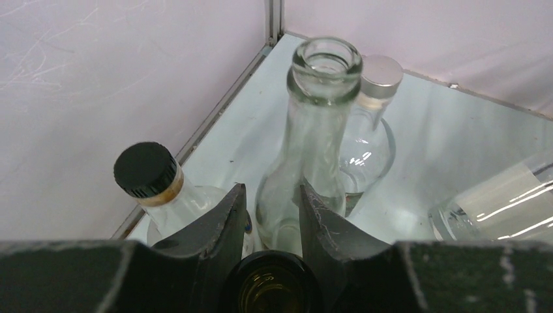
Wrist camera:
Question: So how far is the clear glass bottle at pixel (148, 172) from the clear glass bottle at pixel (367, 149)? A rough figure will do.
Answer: About 203 mm.

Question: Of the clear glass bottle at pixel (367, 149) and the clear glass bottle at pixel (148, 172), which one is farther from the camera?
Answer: The clear glass bottle at pixel (367, 149).

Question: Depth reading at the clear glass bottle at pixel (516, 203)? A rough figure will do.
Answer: About 293 mm.

